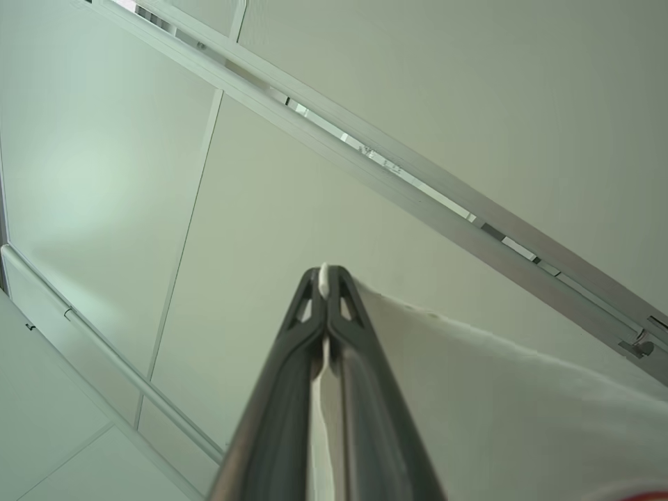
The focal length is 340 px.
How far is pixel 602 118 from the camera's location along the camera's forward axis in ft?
1.002

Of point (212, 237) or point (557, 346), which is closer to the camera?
point (557, 346)

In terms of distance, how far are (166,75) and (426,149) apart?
0.383m

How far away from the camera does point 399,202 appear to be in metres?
0.393

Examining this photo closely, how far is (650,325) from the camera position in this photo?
34.1cm

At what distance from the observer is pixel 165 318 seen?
2.240 ft

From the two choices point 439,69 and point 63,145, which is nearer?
point 439,69

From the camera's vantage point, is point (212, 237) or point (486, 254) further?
point (212, 237)

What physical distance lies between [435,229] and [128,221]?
0.559 meters

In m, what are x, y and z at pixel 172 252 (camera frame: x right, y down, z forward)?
(-0.290, 0.003, 0.605)

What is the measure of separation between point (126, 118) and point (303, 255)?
0.376 metres

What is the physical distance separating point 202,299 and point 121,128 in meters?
0.323

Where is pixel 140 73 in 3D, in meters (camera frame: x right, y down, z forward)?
(-0.291, -0.268, 0.496)

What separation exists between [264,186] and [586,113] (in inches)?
14.09

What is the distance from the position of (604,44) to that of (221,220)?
1.580 feet

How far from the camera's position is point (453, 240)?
0.381 meters

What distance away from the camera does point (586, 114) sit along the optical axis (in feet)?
1.015

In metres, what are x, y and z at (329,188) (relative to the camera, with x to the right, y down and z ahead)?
(-0.005, -0.077, 0.430)

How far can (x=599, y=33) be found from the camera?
0.286 meters

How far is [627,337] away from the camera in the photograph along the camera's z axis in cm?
34.8

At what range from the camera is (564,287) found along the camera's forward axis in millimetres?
355
